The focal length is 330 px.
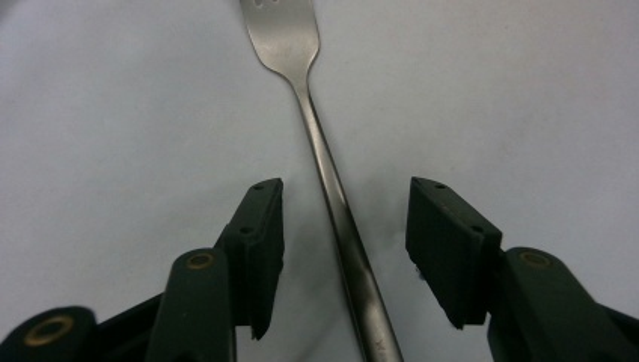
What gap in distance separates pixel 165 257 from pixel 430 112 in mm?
105

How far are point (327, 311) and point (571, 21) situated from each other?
0.137 meters

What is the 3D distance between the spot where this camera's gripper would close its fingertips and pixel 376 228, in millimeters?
14

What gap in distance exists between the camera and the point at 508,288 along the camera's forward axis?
0.200 feet

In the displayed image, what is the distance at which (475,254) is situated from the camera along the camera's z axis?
0.066 m

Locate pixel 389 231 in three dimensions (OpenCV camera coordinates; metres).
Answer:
(0.025, 0.018, 0.114)

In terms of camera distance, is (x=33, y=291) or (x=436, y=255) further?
(x=33, y=291)

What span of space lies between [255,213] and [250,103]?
52 mm

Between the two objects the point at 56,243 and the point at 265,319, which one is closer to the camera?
the point at 265,319

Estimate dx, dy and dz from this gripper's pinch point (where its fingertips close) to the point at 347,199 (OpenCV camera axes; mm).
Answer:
(0, -1, 0)

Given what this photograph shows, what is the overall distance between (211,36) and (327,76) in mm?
42

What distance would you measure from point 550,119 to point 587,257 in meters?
0.052

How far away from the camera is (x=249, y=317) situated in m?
0.069

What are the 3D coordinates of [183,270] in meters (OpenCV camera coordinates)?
(-0.025, 0.016, 0.060)

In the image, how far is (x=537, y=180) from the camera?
118mm

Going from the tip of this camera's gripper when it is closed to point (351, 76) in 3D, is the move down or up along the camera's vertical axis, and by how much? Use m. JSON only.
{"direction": "up", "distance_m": 0.044}

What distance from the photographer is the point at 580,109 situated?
11.9 cm

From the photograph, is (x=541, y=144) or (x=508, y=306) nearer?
(x=508, y=306)

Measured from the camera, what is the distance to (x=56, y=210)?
0.109 m

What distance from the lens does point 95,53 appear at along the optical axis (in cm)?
11.0

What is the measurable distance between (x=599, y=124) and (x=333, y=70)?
100 mm

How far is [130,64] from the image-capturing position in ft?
0.364

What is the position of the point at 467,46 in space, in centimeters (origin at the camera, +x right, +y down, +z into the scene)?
(5.4, -4.9, 11.7)

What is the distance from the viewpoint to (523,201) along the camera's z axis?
4.62 inches

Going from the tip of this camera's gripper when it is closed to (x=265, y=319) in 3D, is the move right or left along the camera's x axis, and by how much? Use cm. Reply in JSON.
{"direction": "left", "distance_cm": 2.1}
